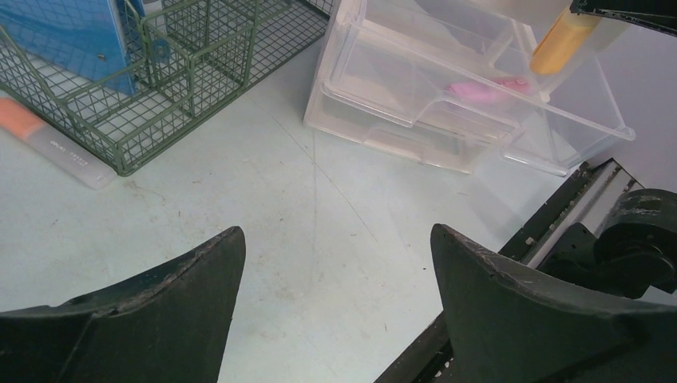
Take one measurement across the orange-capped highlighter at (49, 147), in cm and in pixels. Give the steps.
Physical span ≈ 2.3 cm
Endpoints: (44, 156), (60, 133)
Apparent span = √((60 - 44)² + (156 - 133)²) = 28 px
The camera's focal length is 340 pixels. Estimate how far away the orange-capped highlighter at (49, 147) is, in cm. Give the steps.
Depth = focal length · physical span / apparent span = 340 · 2.3 / 28 = 27.9 cm
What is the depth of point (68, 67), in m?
0.344
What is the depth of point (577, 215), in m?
0.487
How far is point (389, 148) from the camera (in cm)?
43.2
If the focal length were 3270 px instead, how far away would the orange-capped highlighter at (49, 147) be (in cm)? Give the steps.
Depth = focal length · physical span / apparent span = 3270 · 2.3 / 28 = 268.6 cm
